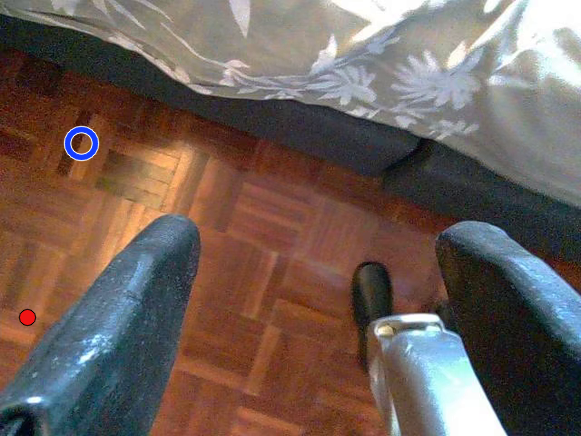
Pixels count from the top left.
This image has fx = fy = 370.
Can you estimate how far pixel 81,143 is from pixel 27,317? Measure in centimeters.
About 33.1 centimeters.
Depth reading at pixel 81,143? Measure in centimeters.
About 68.2 centimeters.
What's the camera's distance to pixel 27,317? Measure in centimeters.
About 66.5 centimeters.
